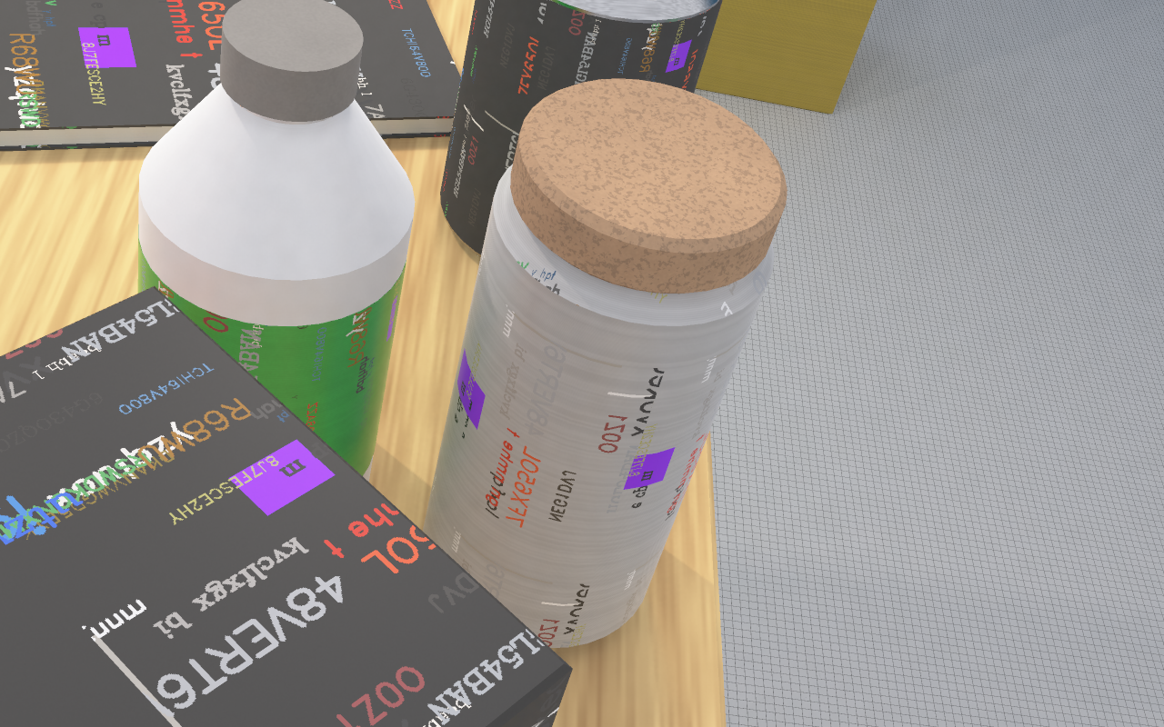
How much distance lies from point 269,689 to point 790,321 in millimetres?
1852

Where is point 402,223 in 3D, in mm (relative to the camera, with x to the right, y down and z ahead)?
(-42, -33, 353)

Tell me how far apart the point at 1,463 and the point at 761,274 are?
7.70 inches

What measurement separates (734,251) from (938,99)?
7.378 feet

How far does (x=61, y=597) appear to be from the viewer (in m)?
0.155

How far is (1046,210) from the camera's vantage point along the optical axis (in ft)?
7.504

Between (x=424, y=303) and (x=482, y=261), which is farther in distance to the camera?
(x=424, y=303)

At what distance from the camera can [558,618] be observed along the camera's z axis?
0.384 meters

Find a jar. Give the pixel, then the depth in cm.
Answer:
(600, 346), 31.8 cm

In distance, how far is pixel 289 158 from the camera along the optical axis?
0.329 m

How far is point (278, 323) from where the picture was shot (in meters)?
0.343

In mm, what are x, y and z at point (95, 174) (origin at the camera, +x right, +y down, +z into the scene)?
(-160, -62, 497)

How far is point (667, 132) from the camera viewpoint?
328 millimetres

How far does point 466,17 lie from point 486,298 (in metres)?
0.302

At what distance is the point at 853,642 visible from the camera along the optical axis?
1620 mm

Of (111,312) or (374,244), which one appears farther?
(374,244)

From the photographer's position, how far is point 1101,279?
2.190 metres
